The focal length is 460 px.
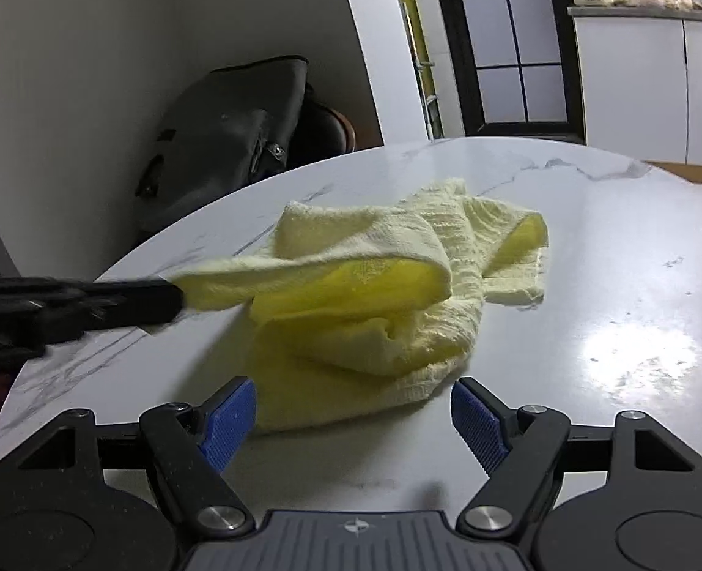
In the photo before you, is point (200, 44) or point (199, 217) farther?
point (200, 44)

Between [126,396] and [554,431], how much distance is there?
0.781 ft

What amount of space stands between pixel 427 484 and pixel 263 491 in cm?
6.7

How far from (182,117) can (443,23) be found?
74.12 inches

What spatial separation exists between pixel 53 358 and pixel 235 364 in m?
0.18

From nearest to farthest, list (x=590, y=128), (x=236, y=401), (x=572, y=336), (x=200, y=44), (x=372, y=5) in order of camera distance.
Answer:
1. (x=236, y=401)
2. (x=572, y=336)
3. (x=372, y=5)
4. (x=200, y=44)
5. (x=590, y=128)

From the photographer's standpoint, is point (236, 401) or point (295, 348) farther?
point (295, 348)

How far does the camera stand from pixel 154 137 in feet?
3.06

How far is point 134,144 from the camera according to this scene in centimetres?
89.4

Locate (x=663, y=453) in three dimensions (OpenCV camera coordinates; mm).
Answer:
(61, 33, 69)

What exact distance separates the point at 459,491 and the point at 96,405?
21.4cm

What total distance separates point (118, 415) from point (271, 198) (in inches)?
11.09

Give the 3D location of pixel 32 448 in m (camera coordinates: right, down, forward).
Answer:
(-0.062, 0.032, 0.068)

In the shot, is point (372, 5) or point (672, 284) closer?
point (672, 284)

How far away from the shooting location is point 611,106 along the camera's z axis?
157.7cm

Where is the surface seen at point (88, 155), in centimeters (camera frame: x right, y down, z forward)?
(-54.5, -26.6, 80.2)

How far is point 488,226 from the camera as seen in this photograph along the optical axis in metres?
0.26

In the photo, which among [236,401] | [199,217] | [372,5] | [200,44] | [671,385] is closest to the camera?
[236,401]

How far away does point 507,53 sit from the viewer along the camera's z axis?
83.42 inches

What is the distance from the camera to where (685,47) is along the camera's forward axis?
1.24 metres

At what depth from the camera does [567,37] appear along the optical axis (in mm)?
1886

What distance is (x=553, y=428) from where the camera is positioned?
0.278ft

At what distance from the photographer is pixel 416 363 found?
7.67 inches
